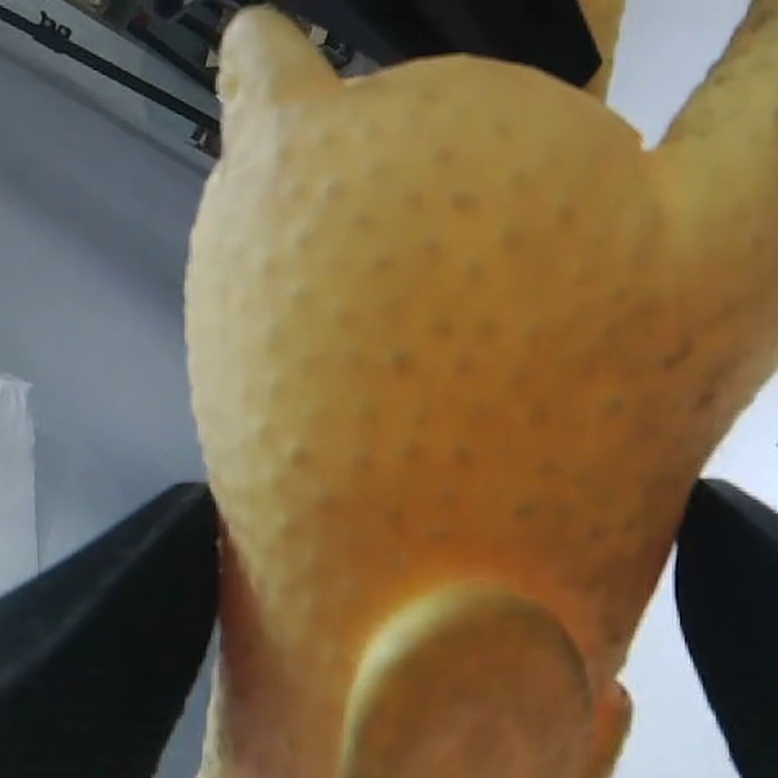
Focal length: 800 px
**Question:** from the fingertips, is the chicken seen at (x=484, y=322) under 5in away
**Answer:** Yes.

